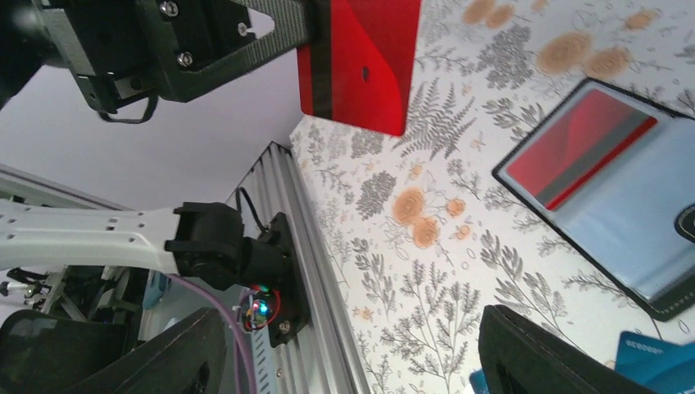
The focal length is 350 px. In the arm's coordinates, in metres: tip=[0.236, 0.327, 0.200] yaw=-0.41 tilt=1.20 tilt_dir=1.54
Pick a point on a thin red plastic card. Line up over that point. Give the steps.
Thin red plastic card: at (361, 57)
Going straight down, the gripper lands at: (584, 389)
Offset right in the image ~ 0.012 m (measured in the arm's xy plane; from this camera angle, the point appears left of the landing spot)
Offset up in the image ~ 0.099 m
Image right, in the arm's axes = (cos(yaw), sin(yaw)) = (cos(-0.41), sin(-0.41)) = (0.917, -0.399)
Image up, in the arm's axes = (-sin(yaw), cos(yaw)) = (0.399, 0.917)
Move = offset right * image right + offset up * image up = 0.012 * (0.917, -0.399) + 0.099 * (0.399, 0.917) = (0.051, 0.086) m
Goal = tip + move = (0.236, 0.327) + (0.051, 0.086) = (0.287, 0.413) m
Length of the move = sqrt(0.051**2 + 0.086**2) = 0.100 m
Lined up before moving (within 0.02 m)? 0.100 >= 0.02, so no
